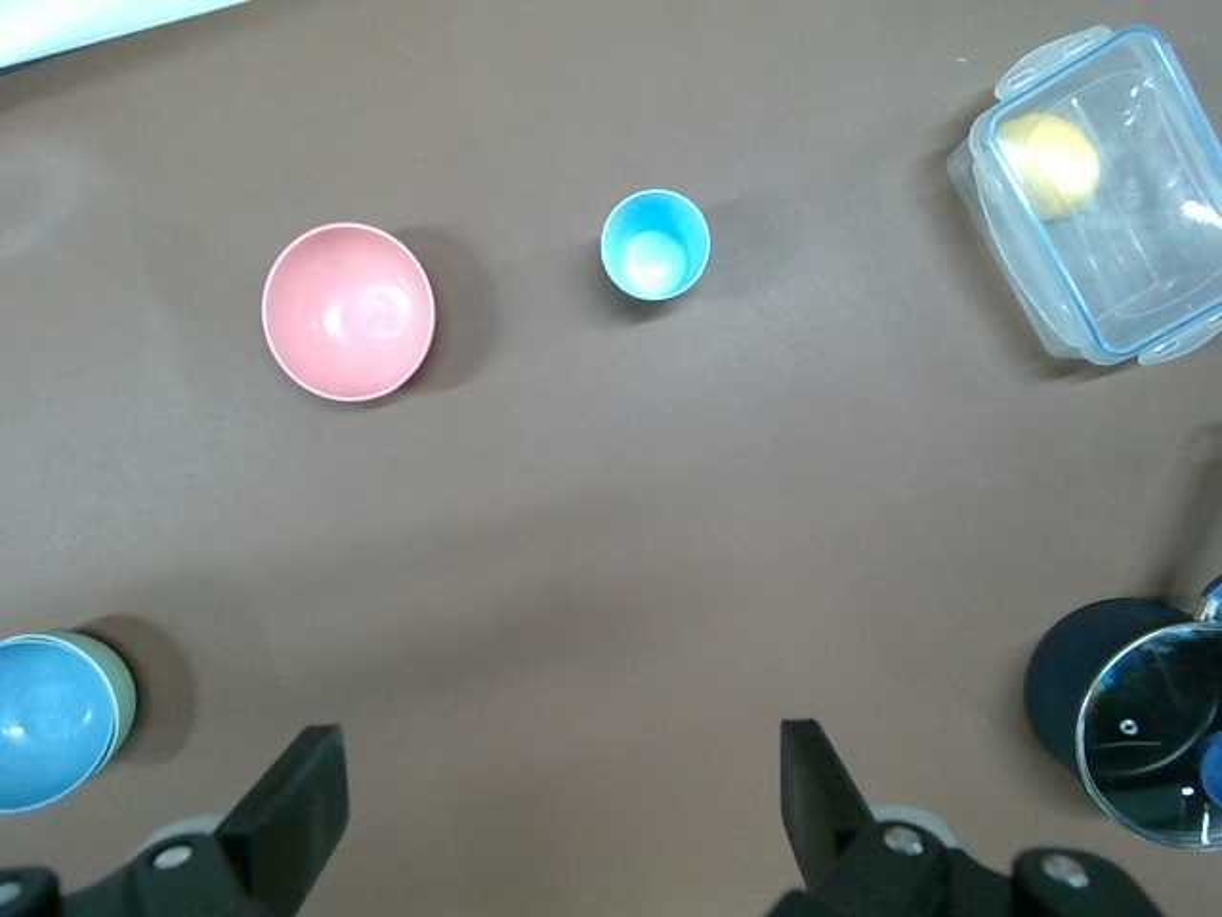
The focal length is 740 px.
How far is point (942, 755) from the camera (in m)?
0.623
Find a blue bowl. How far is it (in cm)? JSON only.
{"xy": [655, 237], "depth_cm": 59.2}
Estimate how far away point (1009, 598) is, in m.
0.606
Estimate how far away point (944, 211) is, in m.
0.579
